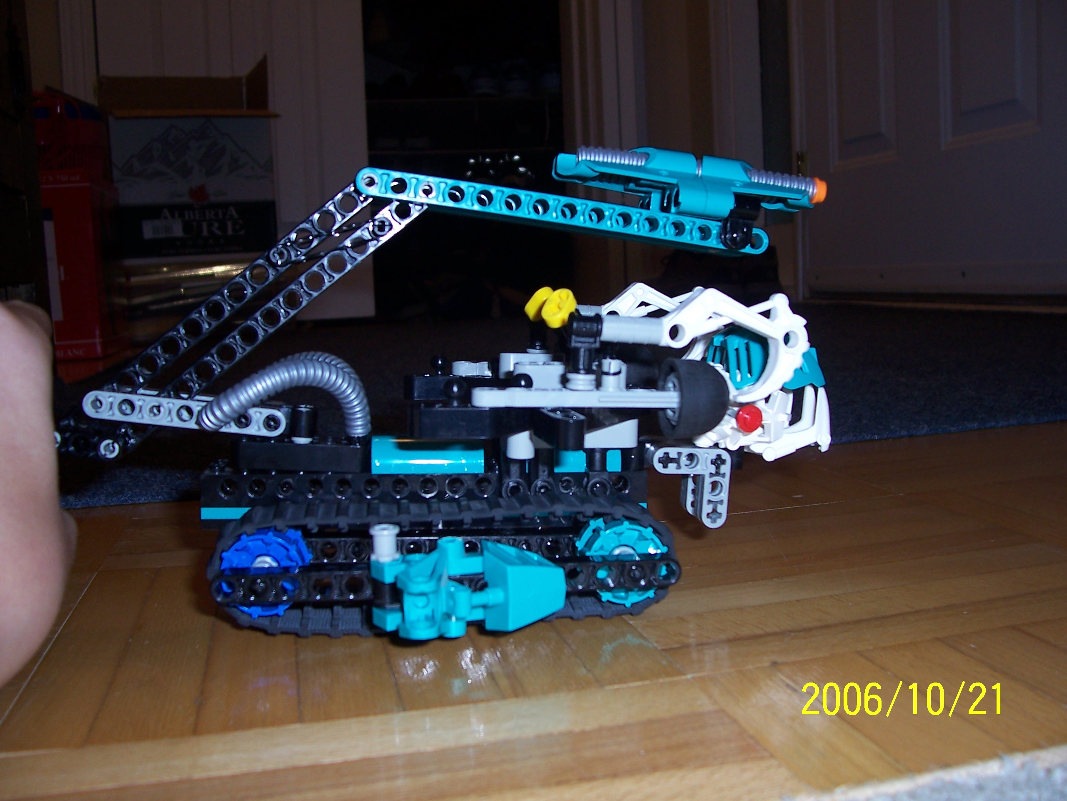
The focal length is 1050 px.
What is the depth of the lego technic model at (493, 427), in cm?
31.1
